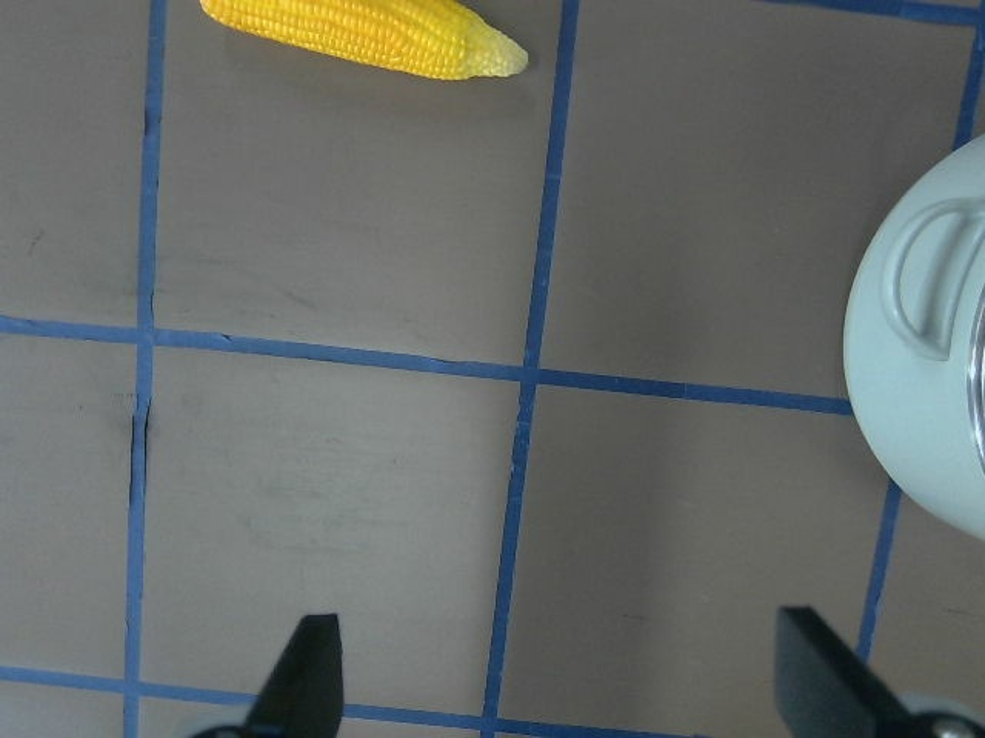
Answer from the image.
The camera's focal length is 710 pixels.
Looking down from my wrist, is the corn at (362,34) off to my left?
yes
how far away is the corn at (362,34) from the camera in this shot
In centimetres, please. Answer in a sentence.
The depth is 37.8 cm.
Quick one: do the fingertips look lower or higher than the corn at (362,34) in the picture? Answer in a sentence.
In the picture, the fingertips appear lower than the corn at (362,34).
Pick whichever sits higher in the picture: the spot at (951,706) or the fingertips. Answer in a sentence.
In the picture, the fingertips appear higher than the spot at (951,706).
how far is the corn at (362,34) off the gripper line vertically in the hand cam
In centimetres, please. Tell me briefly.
Estimate: 21.3 cm up.
